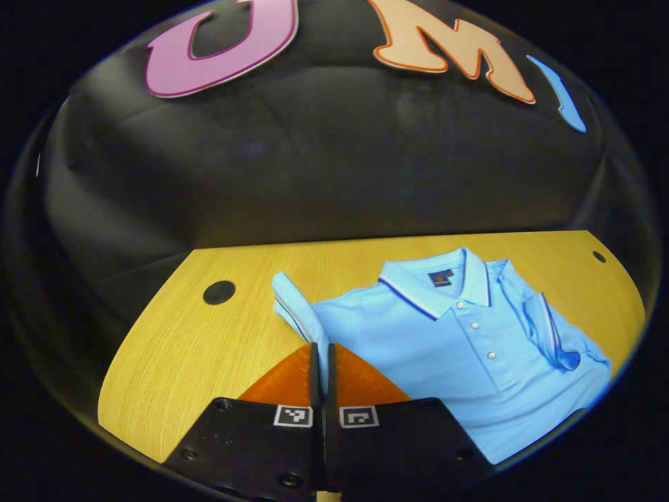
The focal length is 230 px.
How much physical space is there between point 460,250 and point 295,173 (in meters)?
0.285

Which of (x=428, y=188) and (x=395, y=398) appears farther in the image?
(x=428, y=188)

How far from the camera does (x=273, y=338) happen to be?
214 mm

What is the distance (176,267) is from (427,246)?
47.4cm

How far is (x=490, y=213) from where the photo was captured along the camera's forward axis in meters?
0.337

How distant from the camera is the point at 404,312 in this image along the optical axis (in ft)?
0.779

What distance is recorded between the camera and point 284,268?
324 mm

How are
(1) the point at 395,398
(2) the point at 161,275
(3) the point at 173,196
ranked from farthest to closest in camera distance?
(2) the point at 161,275, (3) the point at 173,196, (1) the point at 395,398

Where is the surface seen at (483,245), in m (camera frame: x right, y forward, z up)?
(0.274, 0.343, 0.014)

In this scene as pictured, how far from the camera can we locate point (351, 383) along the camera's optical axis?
8.9 centimetres

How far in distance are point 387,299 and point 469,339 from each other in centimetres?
11.2

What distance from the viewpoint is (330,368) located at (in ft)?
0.340

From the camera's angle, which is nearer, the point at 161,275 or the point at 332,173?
the point at 332,173

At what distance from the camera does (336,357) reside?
0.387 feet

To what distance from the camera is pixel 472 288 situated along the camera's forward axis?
24.8 cm

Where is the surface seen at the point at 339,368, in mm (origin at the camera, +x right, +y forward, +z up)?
(3, 104, -71)

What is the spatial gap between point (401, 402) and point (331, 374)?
0.141 feet

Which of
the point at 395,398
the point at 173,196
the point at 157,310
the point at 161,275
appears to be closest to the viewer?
the point at 395,398

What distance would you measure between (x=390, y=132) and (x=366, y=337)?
0.291 meters

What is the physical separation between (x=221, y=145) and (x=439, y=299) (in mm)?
380

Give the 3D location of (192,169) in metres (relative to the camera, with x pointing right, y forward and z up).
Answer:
(-0.225, 0.282, 0.150)

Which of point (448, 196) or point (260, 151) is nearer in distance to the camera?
point (260, 151)

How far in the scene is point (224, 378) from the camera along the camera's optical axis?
6.52 inches
